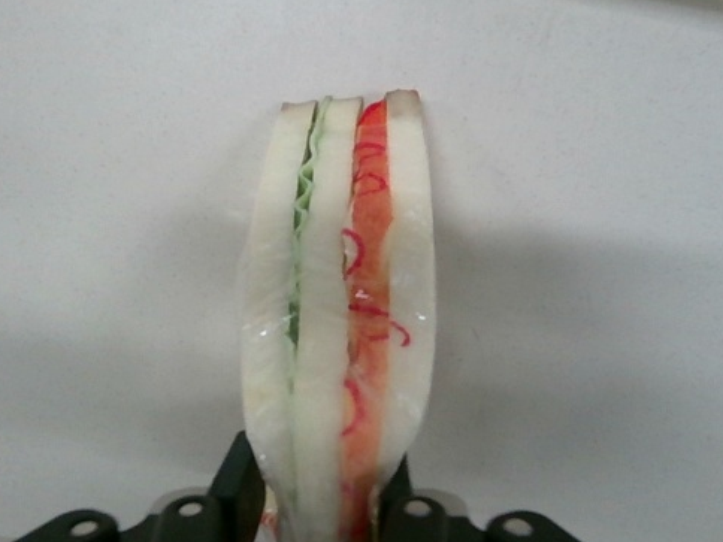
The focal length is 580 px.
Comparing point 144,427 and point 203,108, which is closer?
point 203,108

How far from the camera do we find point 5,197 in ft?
0.673

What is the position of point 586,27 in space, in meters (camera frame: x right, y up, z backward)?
(0.074, 0.080, -0.191)

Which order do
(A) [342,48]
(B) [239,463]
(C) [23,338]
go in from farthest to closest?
(C) [23,338]
(A) [342,48]
(B) [239,463]

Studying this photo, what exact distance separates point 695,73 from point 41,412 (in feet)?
0.883

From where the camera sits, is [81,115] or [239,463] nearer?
[239,463]

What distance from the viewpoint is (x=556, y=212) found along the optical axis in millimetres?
206

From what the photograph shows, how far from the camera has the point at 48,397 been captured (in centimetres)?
22.4

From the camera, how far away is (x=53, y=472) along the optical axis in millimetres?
232

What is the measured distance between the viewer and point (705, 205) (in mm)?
205

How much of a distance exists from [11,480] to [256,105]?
7.08 inches

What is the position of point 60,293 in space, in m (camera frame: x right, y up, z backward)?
(-0.111, -0.008, -0.214)

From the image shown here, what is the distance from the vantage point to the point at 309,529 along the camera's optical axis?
0.417ft

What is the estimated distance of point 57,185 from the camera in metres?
0.204

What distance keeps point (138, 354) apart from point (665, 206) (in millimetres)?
201

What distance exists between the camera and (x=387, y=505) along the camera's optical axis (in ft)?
0.398

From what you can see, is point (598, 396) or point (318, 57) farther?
point (598, 396)

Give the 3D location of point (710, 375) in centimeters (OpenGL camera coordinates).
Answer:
(13.4, -4.0, -22.0)

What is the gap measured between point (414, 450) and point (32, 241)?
0.536 ft

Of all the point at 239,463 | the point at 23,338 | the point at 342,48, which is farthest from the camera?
the point at 23,338

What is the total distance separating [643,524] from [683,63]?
18.1cm

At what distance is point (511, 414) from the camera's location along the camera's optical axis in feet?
0.737

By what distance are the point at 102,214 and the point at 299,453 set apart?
127mm
